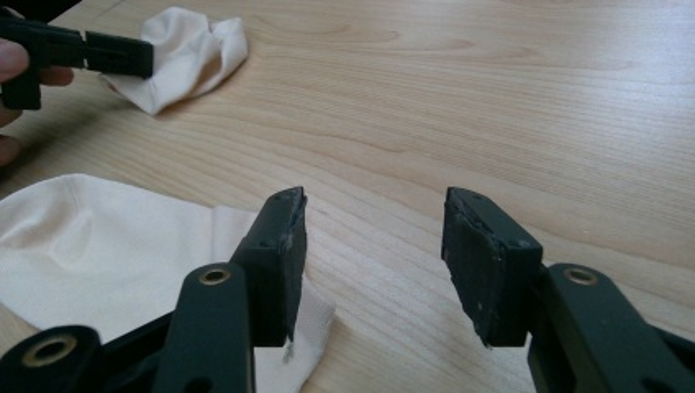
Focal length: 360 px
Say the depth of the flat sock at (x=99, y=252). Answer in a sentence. From the lens, the flat sock at (x=99, y=252) is about 18.4 cm away.
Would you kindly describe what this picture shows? A black gripper is held over a light wood-grain table with two pale, sock-like pieces of fabric on it, while a hand at the upper left holds another black tool against the crumpled one.
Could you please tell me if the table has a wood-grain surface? Yes, it does.
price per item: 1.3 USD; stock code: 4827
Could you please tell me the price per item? 1.3 USD
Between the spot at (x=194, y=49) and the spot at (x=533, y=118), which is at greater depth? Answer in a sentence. Between the spot at (x=194, y=49) and the spot at (x=533, y=118), the greater distance from the camera belongs to the spot at (x=194, y=49).
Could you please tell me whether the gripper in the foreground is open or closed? The gripper in the foreground is open.
